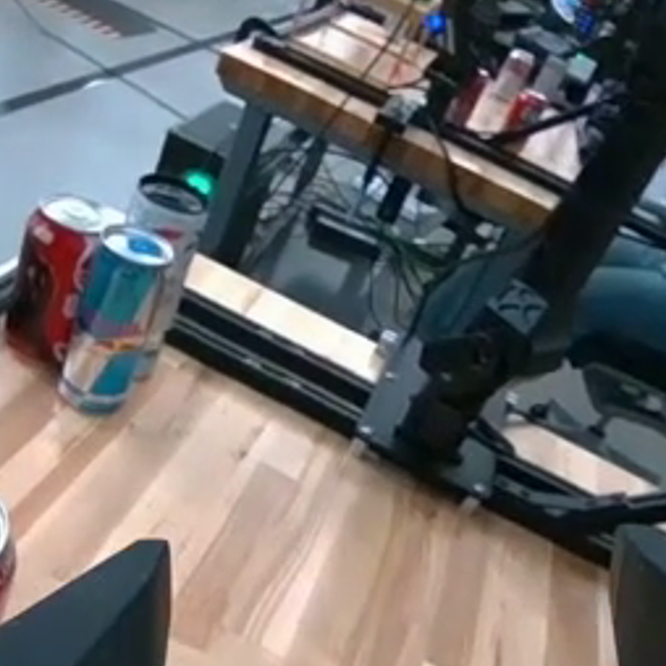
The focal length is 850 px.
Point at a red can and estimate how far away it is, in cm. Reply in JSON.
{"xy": [69, 218], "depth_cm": 60.9}
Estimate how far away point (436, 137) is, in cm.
172.6
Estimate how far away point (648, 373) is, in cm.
200.2
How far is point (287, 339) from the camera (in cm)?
82.2
